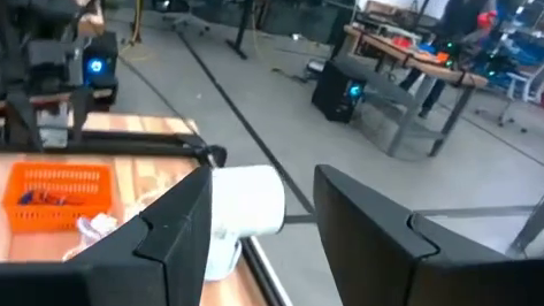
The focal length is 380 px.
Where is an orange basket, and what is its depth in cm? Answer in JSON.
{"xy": [60, 181], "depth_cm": 63.8}
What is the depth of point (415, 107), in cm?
297.2
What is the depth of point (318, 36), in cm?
510.7
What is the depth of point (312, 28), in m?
5.04
